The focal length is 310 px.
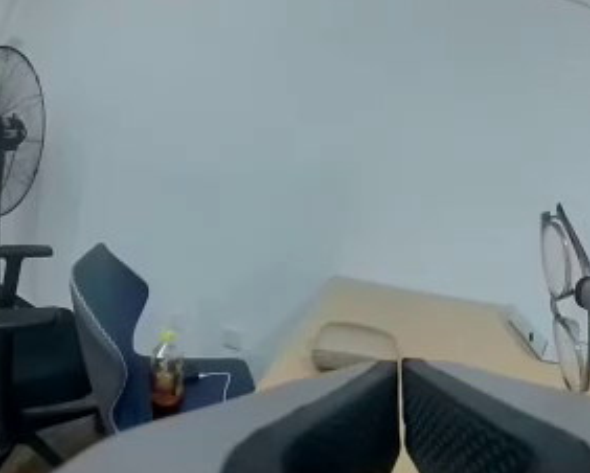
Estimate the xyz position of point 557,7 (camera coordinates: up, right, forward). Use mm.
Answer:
(954, 1028, 790)

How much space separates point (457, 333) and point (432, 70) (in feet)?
3.089

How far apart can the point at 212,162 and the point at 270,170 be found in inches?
10.15

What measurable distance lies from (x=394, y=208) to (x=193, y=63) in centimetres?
104.9

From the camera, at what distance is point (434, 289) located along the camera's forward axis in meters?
1.116

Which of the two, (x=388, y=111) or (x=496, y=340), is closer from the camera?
(x=496, y=340)

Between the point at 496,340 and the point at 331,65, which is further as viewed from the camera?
the point at 331,65

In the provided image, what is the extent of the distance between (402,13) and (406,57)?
196 mm

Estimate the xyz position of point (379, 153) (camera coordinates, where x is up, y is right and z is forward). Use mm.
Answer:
(305, 304, 1107)

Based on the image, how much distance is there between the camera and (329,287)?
1.078 meters

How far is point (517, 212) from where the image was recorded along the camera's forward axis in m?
0.981

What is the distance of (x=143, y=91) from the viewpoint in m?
1.364

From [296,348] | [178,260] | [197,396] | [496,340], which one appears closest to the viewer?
[296,348]

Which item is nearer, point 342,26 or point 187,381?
point 187,381

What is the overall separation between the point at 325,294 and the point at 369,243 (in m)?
0.280

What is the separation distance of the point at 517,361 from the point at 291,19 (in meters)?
1.424

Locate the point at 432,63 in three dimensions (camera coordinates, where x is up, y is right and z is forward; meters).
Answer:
(0.656, 0.490, 0.998)

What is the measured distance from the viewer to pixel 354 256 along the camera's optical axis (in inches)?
46.74

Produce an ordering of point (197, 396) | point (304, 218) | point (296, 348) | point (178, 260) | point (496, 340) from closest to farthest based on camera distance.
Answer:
point (296, 348)
point (496, 340)
point (197, 396)
point (304, 218)
point (178, 260)

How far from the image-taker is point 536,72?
87.4 centimetres

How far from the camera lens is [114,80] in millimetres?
1408

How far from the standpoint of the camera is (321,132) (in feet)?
3.805

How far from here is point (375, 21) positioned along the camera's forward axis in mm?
1037
